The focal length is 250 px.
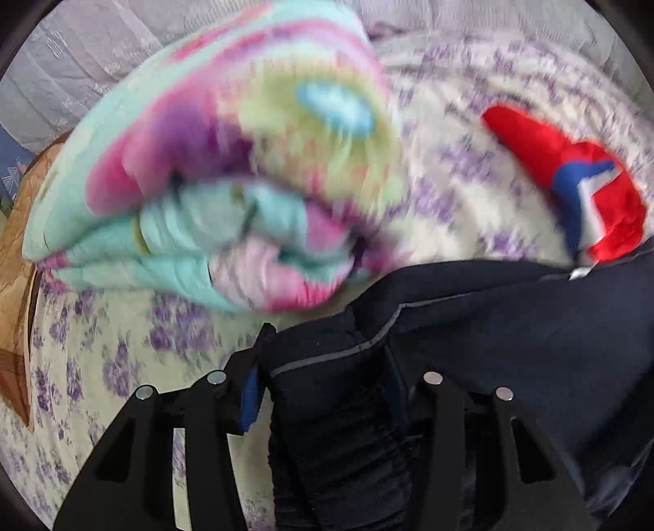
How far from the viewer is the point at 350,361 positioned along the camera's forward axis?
0.098 m

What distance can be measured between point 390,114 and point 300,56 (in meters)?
0.059

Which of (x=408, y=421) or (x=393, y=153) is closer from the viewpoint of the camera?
(x=408, y=421)

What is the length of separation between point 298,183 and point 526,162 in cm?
24.3

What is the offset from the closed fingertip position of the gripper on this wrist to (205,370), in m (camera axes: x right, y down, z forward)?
(-0.072, 0.027, 0.001)

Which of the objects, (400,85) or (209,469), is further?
(400,85)

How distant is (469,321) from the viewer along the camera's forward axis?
124 mm

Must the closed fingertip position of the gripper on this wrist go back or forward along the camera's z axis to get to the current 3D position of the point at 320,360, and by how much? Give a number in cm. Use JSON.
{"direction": "back", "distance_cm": 3.5}

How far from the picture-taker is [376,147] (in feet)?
0.284

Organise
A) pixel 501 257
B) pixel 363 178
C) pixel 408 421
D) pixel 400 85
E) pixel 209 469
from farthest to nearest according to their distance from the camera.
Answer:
pixel 400 85, pixel 501 257, pixel 363 178, pixel 408 421, pixel 209 469

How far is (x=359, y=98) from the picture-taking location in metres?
0.093

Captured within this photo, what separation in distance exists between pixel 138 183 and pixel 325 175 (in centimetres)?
8.0

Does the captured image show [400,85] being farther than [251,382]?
Yes

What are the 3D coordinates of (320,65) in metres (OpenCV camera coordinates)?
(-0.001, -0.102, 0.096)

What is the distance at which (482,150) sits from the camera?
19.9 centimetres

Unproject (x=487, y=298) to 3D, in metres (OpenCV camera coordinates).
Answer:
(0.099, 0.018, 0.127)

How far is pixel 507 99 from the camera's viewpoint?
22.5 cm

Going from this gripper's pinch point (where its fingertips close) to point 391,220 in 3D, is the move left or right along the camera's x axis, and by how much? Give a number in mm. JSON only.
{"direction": "right", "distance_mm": 27}

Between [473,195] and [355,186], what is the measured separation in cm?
14.7

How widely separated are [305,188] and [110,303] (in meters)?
0.206

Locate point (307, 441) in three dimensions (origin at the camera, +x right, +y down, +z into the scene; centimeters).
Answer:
(-0.7, 8.0, 9.5)

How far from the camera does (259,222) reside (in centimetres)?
9.4

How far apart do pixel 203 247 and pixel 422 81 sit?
1.118ft

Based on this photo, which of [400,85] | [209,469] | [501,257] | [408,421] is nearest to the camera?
[209,469]

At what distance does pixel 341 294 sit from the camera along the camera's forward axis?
5.70 inches

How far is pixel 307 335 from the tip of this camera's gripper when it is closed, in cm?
2.9

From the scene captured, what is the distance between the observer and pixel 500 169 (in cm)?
18.7
